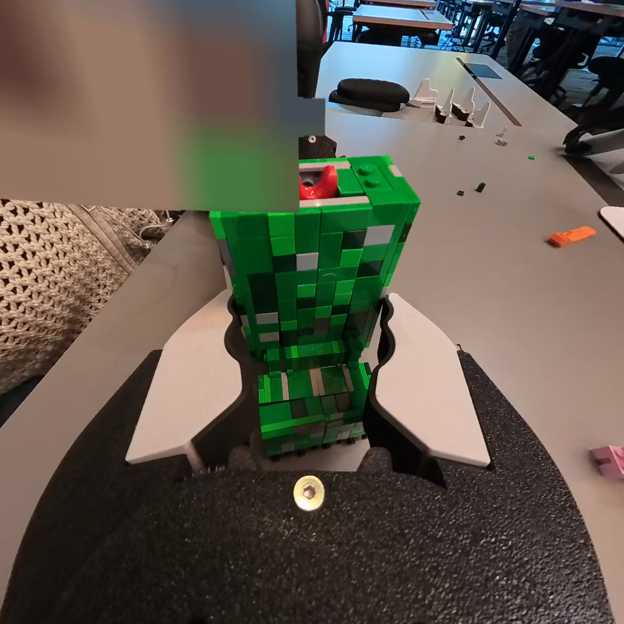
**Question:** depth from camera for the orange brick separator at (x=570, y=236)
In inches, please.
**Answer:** 12.3 inches

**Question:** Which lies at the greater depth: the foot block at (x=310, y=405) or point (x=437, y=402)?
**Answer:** The foot block at (x=310, y=405)

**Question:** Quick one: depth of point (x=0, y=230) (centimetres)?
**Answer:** 20.4 centimetres

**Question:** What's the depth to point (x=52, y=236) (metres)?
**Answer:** 0.239 metres

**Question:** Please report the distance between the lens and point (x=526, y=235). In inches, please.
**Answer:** 12.8 inches

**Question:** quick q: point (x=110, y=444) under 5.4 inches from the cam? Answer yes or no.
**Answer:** Yes

